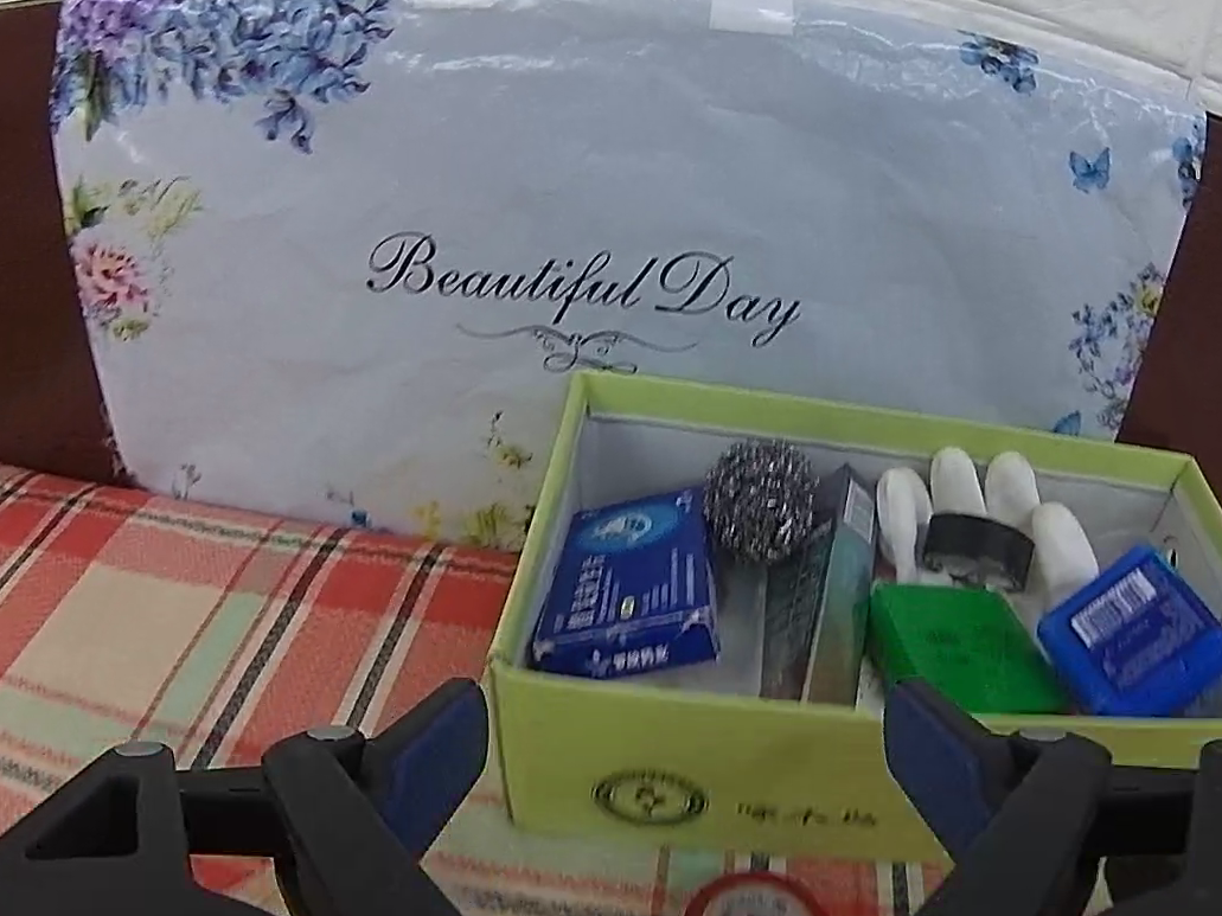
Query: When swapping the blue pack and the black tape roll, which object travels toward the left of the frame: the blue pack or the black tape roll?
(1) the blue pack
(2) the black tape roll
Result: (2) the black tape roll
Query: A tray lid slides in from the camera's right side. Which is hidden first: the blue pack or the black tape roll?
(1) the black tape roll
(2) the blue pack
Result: (1) the black tape roll
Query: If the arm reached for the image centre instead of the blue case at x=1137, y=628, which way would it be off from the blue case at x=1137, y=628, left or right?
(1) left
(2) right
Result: (1) left
